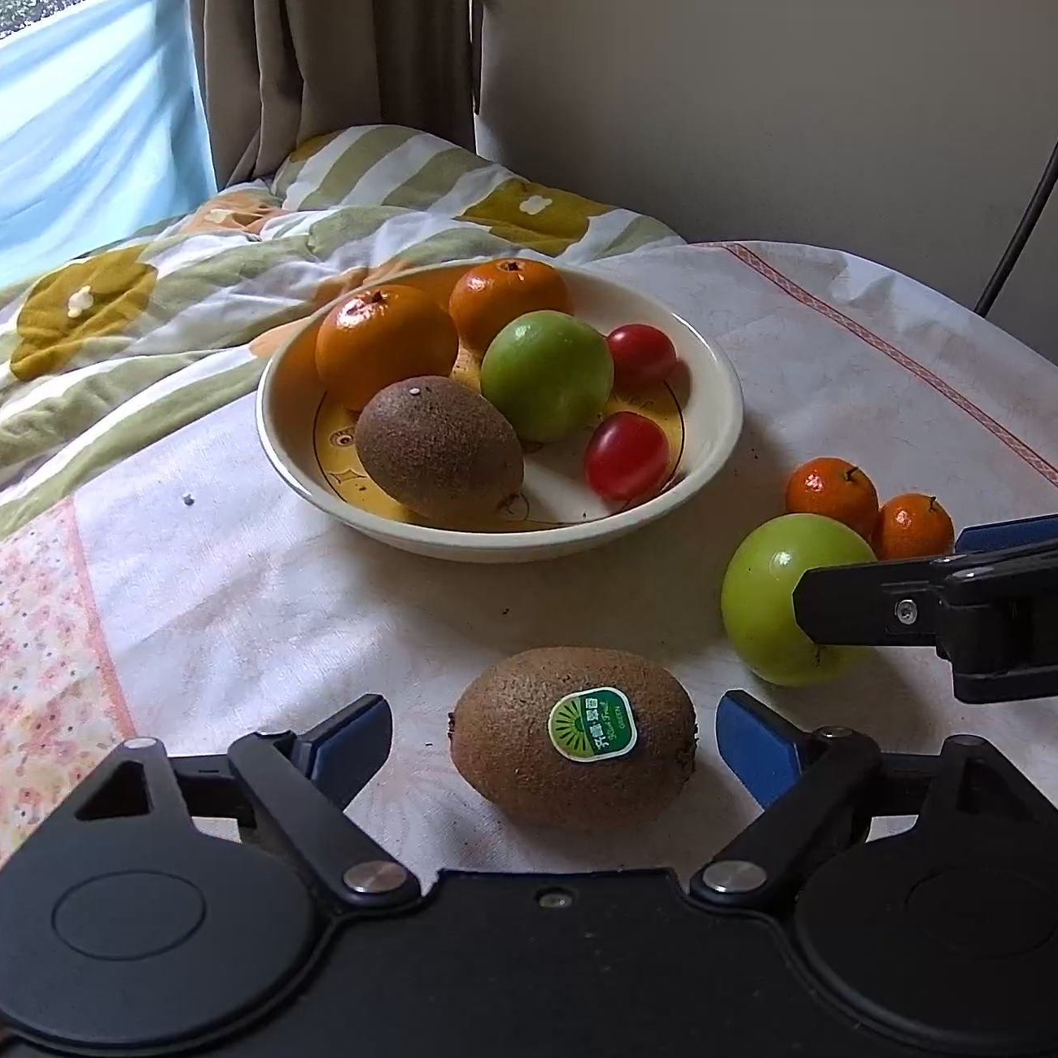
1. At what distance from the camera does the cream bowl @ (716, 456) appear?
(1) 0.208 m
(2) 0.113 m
1
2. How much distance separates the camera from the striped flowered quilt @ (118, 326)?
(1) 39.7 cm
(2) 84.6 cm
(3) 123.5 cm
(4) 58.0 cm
4
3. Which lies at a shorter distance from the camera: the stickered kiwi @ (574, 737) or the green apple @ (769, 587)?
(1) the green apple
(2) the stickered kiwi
2
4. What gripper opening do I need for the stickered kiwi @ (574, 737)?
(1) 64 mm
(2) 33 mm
1
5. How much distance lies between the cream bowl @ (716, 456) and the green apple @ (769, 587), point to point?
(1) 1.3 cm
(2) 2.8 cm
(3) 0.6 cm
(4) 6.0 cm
4
